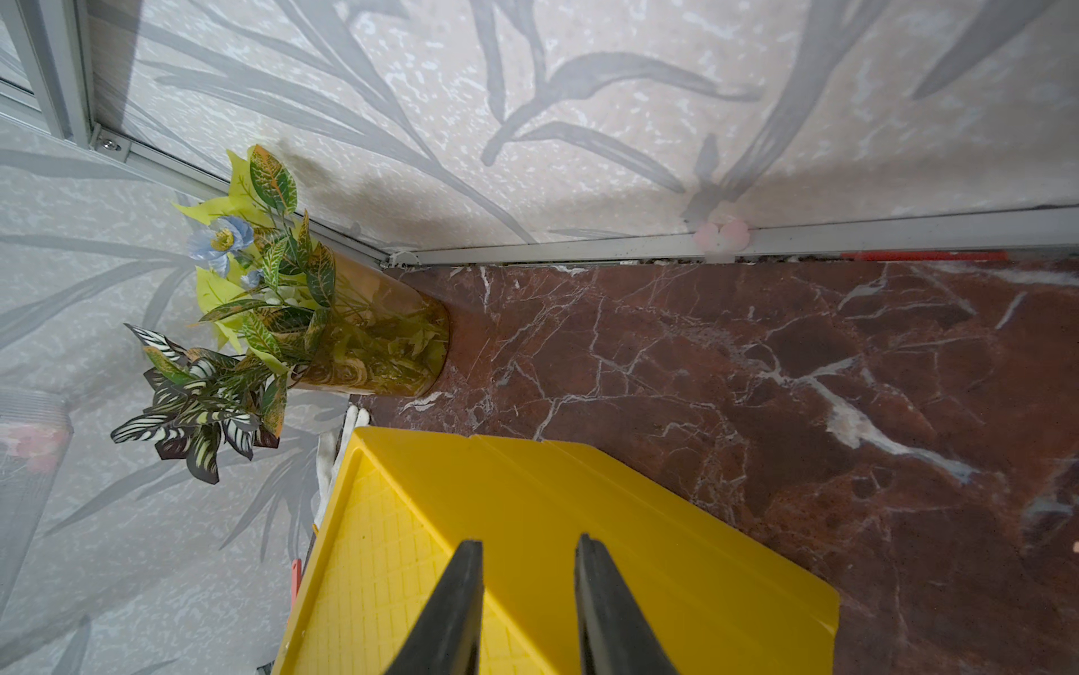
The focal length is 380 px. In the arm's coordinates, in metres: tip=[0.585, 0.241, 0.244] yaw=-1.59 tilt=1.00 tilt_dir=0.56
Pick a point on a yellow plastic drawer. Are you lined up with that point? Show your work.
Yellow plastic drawer: at (683, 549)
Going straight down, the gripper lands at: (746, 505)
Offset right in the picture ≈ -0.010 m
Offset up in the picture ≈ -0.015 m
Picture right, in the arm's axes = (cos(yaw), sin(yaw)) = (cos(-1.59), sin(-1.59)) = (-0.019, -1.000)
Picture up, in the arm's axes = (-sin(yaw), cos(yaw)) = (1.000, -0.019)
Move = offset right × picture right + offset up × picture up = -0.010 × (-0.019, -1.000) + (-0.015) × (1.000, -0.019) = (-0.015, 0.010) m
Target = tip + move = (0.585, 0.241) + (-0.015, 0.010) = (0.570, 0.251) m
Length of the move = √((-0.015)² + 0.010²) = 0.018 m
Lined up (within 0.02 m)? 0.018 < 0.02, so yes
